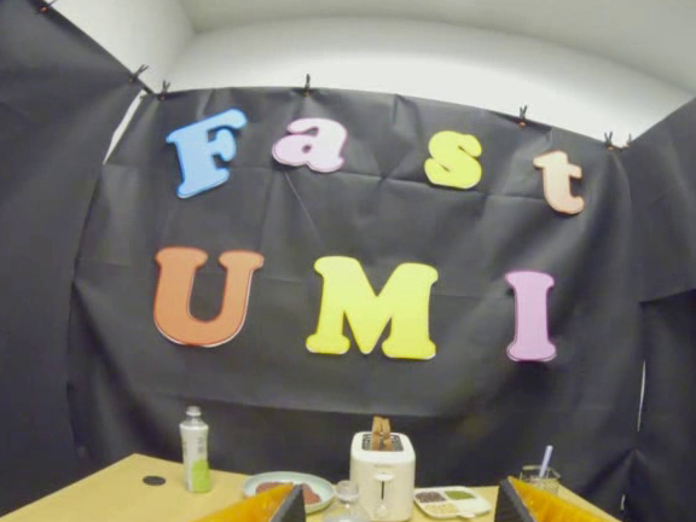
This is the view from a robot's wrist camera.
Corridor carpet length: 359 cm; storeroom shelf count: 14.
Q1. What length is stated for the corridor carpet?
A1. 359 cm

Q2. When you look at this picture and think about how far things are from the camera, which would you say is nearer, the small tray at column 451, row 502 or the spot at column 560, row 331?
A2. small tray at column 451, row 502

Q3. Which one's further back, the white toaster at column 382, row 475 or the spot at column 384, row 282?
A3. spot at column 384, row 282

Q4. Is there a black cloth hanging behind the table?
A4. Yes, a black cloth hangs behind the table.

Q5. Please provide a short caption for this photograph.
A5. Colourful letters above a tabletop scene

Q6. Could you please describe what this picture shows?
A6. The picture shows colourful letters spelling "Fast UMI" on a black cloth backdrop, above a table holding a white toaster, a bottle, a plate and a divided dish, with the gripper's orange fingers at the lower edge.

